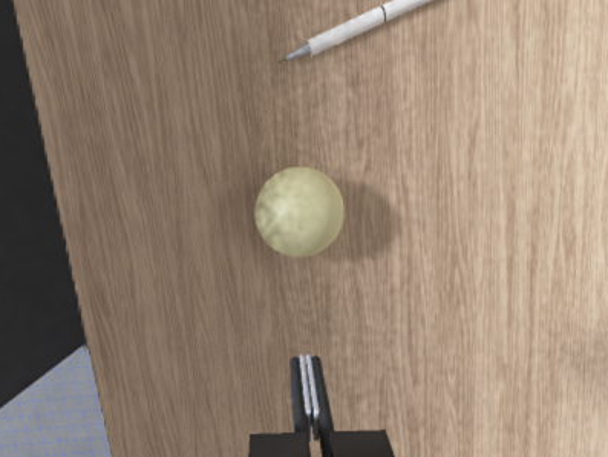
Measured sideways from the fingers, the position of point (66,229) is 159 millimeters left.
Measured sideways from the fingers, the position of the pen is 55 millimeters right.
Measured sideways from the fingers, the position of point (270,11) is 11 millimeters left.
Distance from the claw tips to the ball is estimated at 117 millimeters.
The fingertips would draw even with the pen after a forward move of 185 millimeters.
